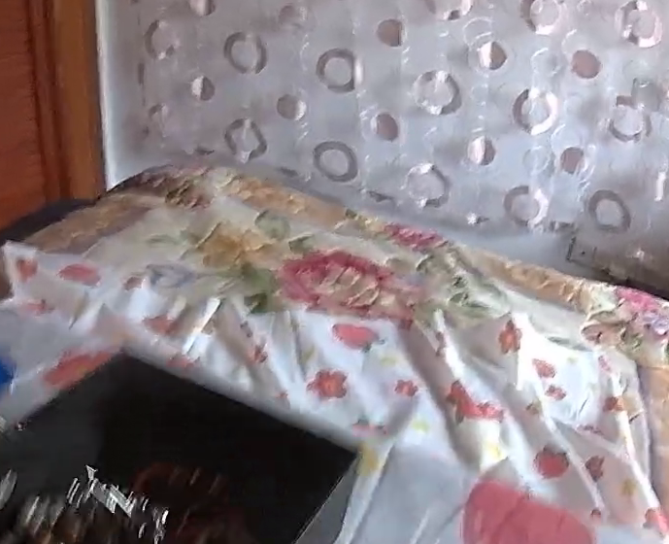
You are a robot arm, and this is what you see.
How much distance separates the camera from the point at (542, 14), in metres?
The estimated depth of the point at (542, 14) from the camera is 1.68 m.
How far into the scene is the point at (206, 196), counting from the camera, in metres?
The z-distance from the camera to the point at (206, 196) is 1.26 m.
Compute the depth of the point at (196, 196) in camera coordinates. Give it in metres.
From where the picture was taken, the point at (196, 196) is about 1.26 m away.
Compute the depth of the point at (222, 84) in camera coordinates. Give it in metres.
The point at (222, 84) sits 2.06 m from the camera.
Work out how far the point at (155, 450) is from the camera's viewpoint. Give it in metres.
Measured from the camera, the point at (155, 450) is 0.28 m away.
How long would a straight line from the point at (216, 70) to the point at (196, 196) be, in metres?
Going straight from the point at (216, 70) to the point at (196, 196) covers 0.97 m.
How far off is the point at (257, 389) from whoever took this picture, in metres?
The range from the camera to the point at (257, 389) is 0.76 m.
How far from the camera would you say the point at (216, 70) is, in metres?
The point at (216, 70) sits 2.04 m from the camera.
